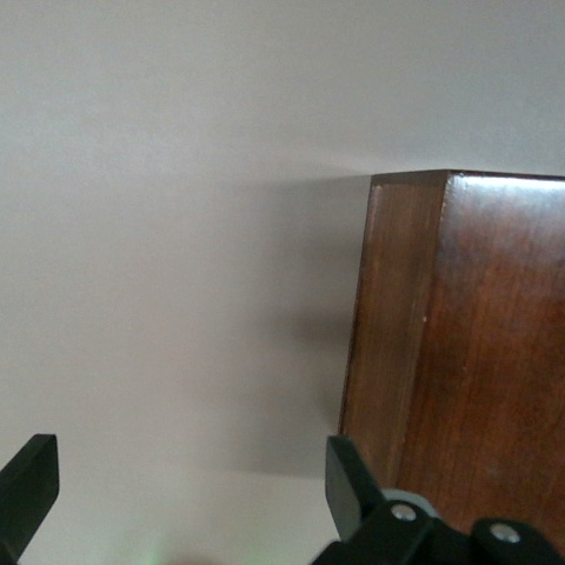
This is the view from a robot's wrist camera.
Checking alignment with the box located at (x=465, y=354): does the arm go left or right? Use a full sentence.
With the gripper as reference, the box located at (x=465, y=354) sits to the right.
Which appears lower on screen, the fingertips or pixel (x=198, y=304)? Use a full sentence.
The fingertips are lower in the image.
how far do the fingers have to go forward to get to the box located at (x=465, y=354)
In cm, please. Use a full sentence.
The axial distance from the jaws to the box located at (x=465, y=354) is 19.5 cm.
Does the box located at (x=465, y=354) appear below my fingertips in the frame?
No.
